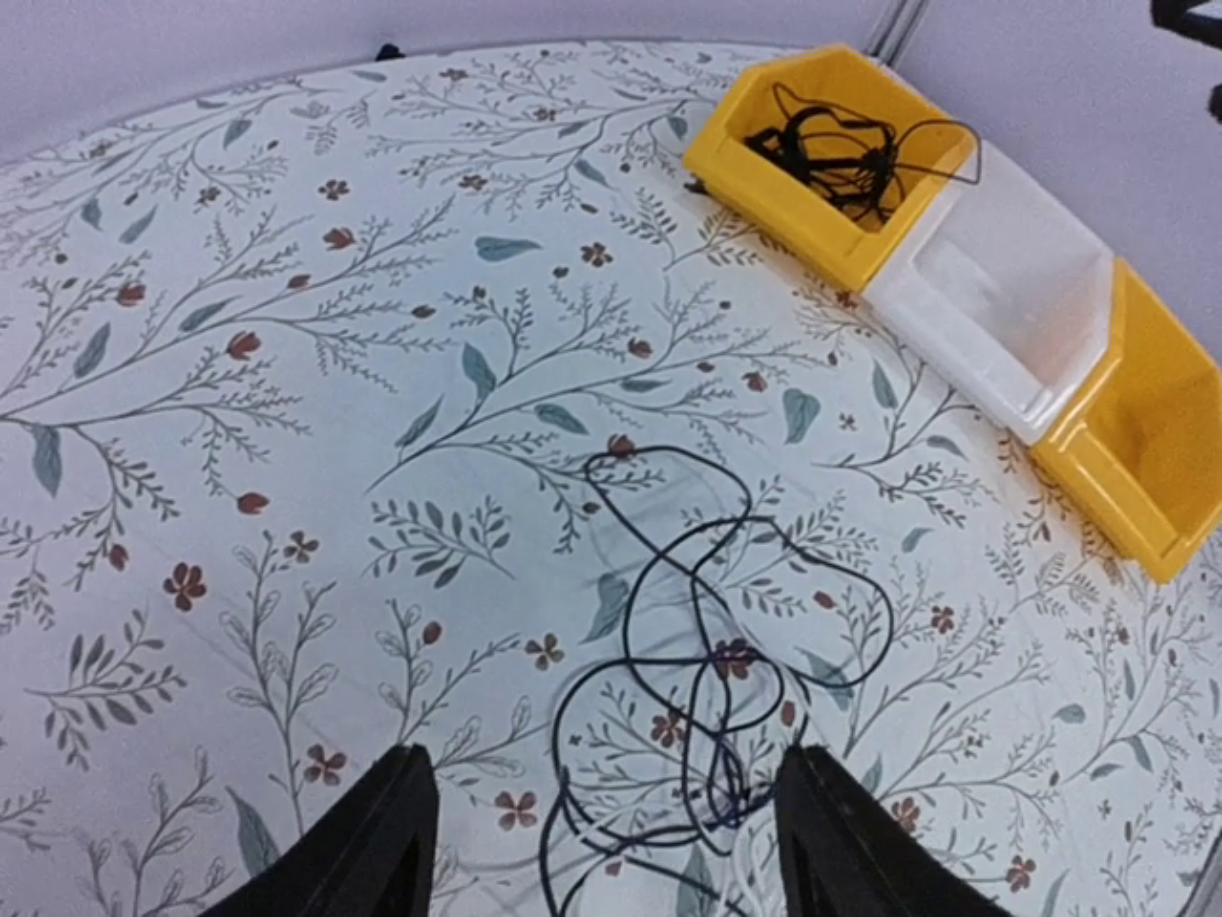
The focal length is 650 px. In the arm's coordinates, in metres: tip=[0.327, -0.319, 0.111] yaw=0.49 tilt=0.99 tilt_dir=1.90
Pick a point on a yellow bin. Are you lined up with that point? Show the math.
Yellow bin: pixel (846, 249)
Spot straight below the gripper: (526, 784)
Gap right in the image ≈ 0.142 m
Gap up in the image ≈ 0.239 m
Image right, in the arm's axes = (cos(yaw), sin(yaw)) = (cos(0.49), sin(0.49)) = (0.882, 0.471)
Image up, in the arm's axes = (-sin(yaw), cos(yaw)) = (-0.471, 0.882)
Move = gap right * image right + gap up * image up = 0.142 * (0.882, 0.471) + 0.239 * (-0.471, 0.882) = (0.013, 0.278) m
New position = tip + move = (0.327, -0.319) + (0.013, 0.278) = (0.340, -0.041) m
Distance to move = sqrt(0.013^2 + 0.278^2) = 0.278 m
Lined up (within 0.02 m)? 0.278 >= 0.02, so no
